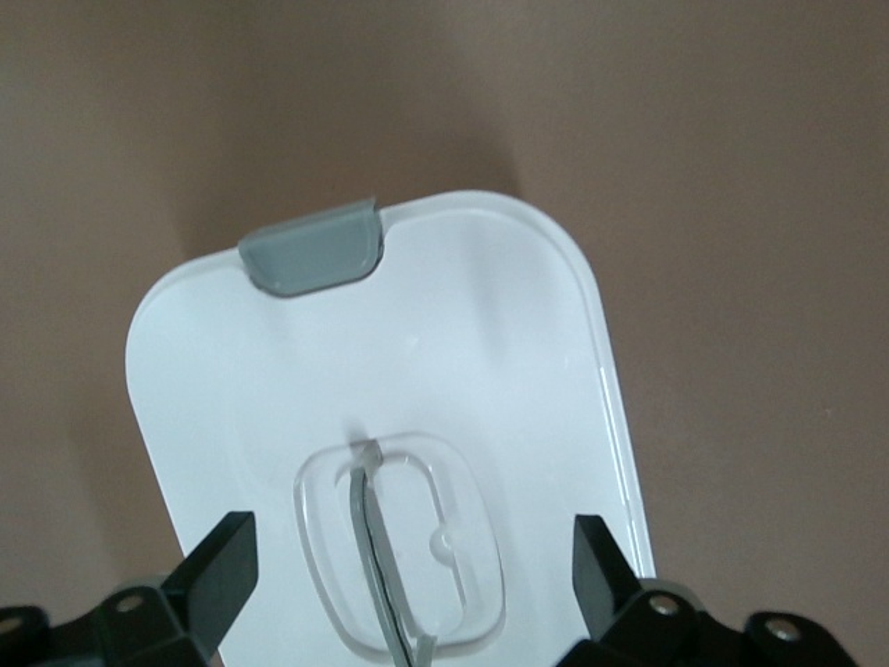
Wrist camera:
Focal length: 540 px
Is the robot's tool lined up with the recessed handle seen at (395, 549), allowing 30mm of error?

no

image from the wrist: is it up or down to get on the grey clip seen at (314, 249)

up

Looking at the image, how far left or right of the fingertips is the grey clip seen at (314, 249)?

48mm left

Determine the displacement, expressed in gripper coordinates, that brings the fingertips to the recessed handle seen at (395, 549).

17mm left, 55mm down, 106mm forward

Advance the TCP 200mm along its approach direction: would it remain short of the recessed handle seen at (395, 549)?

no

